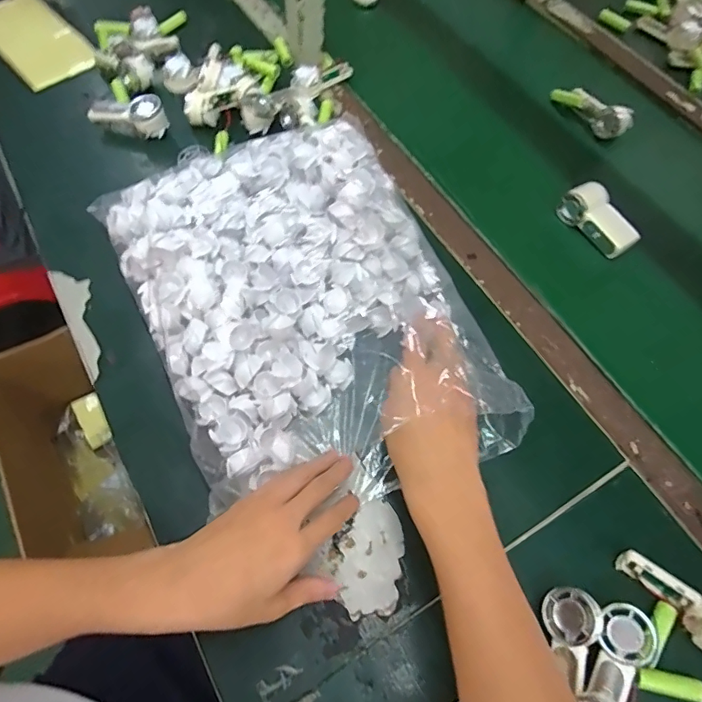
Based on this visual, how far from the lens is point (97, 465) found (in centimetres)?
100.8

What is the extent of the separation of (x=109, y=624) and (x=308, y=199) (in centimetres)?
38.9

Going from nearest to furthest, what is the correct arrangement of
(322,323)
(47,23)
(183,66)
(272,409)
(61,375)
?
(272,409), (322,323), (183,66), (47,23), (61,375)

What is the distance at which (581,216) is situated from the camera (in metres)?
0.566

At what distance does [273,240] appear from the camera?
473mm

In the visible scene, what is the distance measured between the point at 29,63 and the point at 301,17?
1.262ft

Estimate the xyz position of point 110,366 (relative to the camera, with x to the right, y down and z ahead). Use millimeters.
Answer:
(-231, 15, 464)

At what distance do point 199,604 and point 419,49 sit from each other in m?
0.785

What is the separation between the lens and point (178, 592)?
0.321 m

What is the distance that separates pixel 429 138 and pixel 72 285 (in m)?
0.538

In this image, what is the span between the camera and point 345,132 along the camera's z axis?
0.525 meters

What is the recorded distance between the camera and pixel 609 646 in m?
0.362

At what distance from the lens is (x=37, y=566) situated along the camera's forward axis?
333mm

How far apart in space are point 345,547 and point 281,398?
138 mm

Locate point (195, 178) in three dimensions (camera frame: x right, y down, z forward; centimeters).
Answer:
(-15.5, -17.3, 48.2)

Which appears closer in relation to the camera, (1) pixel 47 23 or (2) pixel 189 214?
(2) pixel 189 214

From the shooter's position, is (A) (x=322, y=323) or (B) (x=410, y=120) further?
(B) (x=410, y=120)

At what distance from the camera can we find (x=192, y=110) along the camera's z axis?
59.2cm

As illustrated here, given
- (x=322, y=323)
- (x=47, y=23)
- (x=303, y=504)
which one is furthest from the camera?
(x=47, y=23)

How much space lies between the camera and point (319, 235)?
47.8 cm

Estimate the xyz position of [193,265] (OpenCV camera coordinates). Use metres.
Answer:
(-0.151, -0.082, 0.462)

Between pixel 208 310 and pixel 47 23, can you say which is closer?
pixel 208 310

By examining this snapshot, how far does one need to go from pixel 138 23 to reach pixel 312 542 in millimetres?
712
